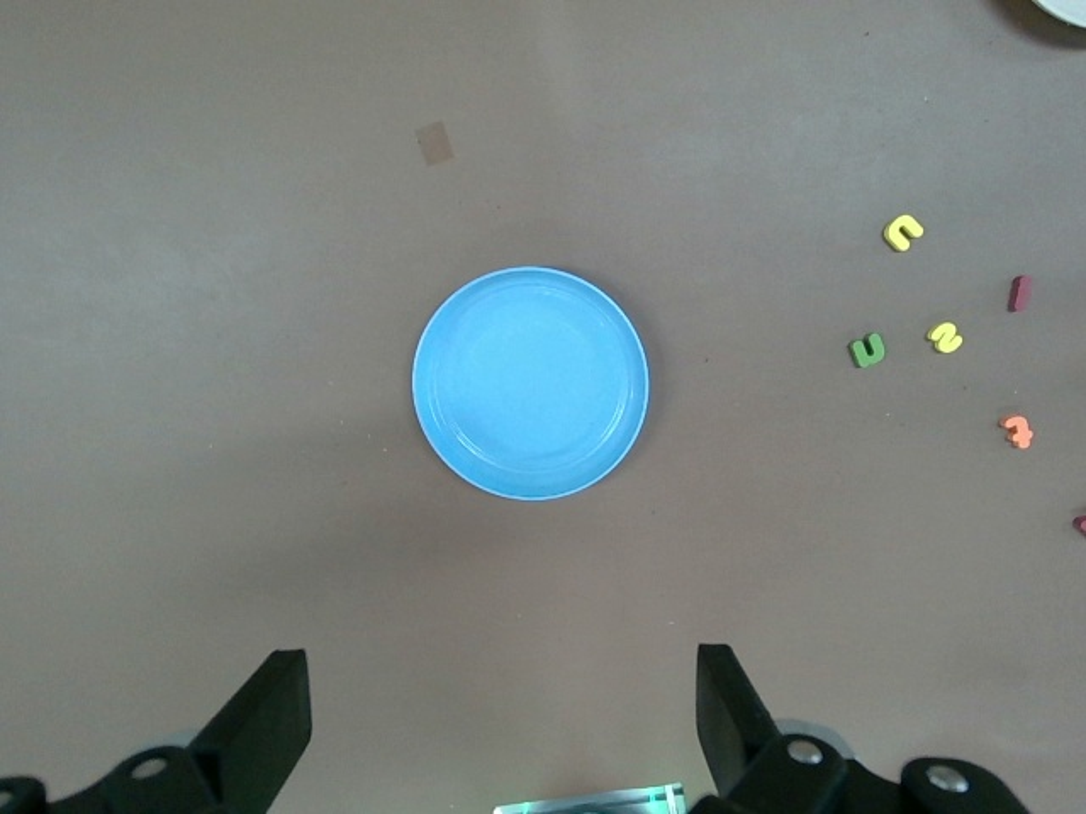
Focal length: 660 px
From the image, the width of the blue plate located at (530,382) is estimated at 0.197 meters.
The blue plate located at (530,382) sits 0.567 meters from the camera.
